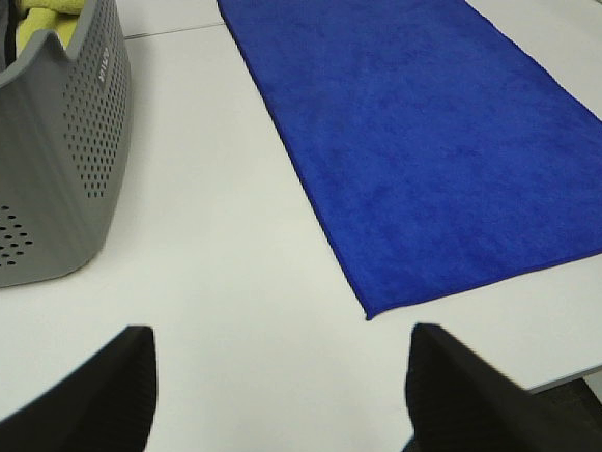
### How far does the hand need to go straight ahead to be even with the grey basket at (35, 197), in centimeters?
Approx. 25.1 cm.

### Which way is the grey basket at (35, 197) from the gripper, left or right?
Easy: left.

